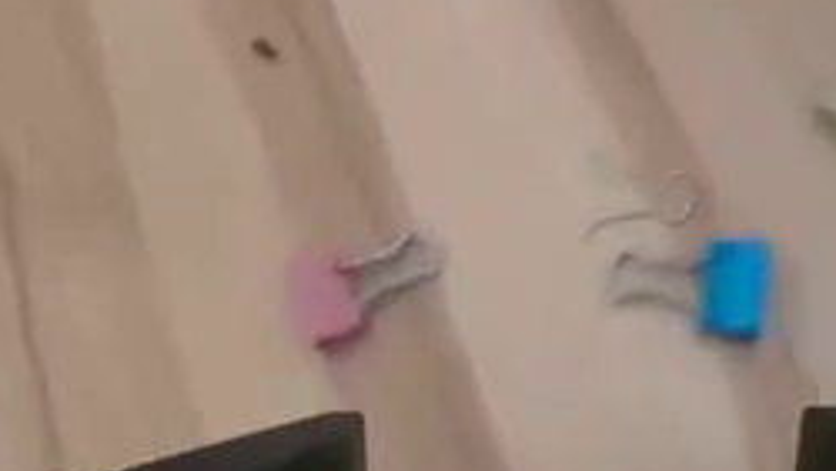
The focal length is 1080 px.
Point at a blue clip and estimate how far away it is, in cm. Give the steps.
Position in the image: (734, 258)
Edge pixels: (735, 238), (735, 339)
Apparent span = 339 − 238 = 101 px
Physical span ≈ 1.6 cm
Depth = focal length × physical span ÷ apparent span = 1080 × 1.6 ÷ 101 = 17.1 cm
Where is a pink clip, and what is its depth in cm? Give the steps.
Position in the image: (342, 282)
Edge pixels: (291, 307), (435, 276)
Apparent span = √((435 − 291)² + (307 − 276)²) = 147 px
Physical span ≈ 2.5 cm
Depth = focal length × physical span ÷ apparent span = 1080 × 2.5 ÷ 147 = 18.4 cm
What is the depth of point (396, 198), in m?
0.185
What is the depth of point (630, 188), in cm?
17.7
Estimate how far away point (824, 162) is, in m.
0.172
